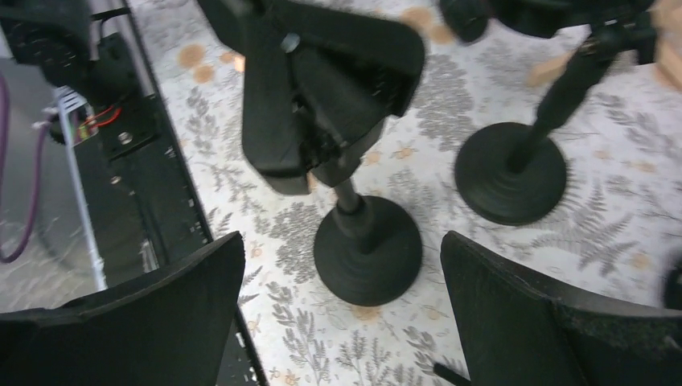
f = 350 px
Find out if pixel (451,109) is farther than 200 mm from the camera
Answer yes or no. yes
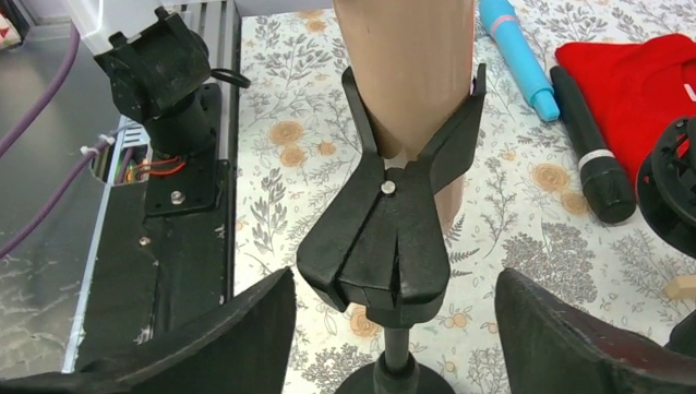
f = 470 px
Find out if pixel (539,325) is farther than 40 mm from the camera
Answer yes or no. yes
